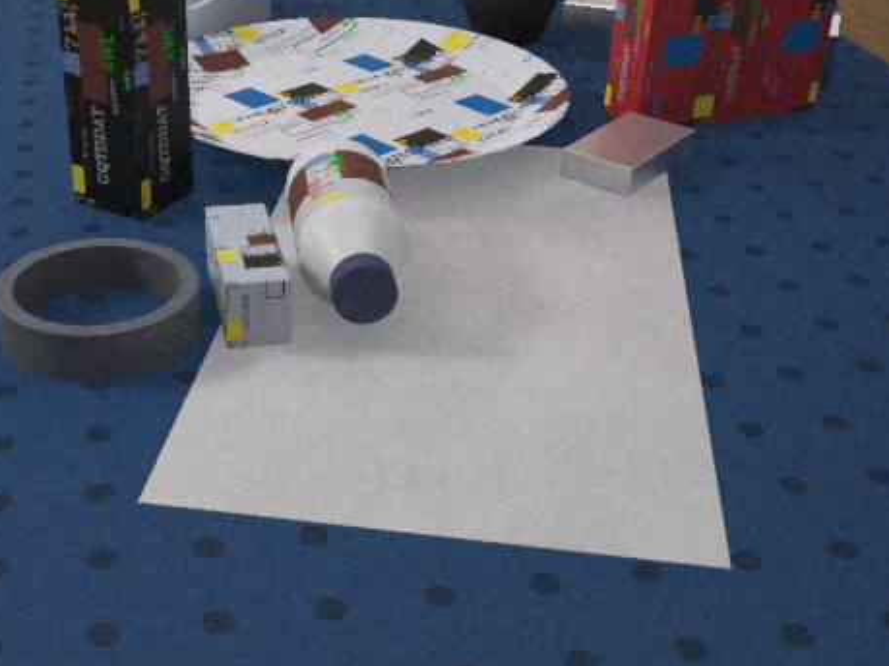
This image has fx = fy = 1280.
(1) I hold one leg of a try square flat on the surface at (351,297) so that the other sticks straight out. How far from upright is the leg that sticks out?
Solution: About 90 degrees
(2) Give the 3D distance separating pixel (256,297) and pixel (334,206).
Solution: About 60mm
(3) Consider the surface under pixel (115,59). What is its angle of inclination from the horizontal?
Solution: About 90 degrees
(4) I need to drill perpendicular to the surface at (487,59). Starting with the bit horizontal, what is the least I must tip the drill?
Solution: About 64 degrees
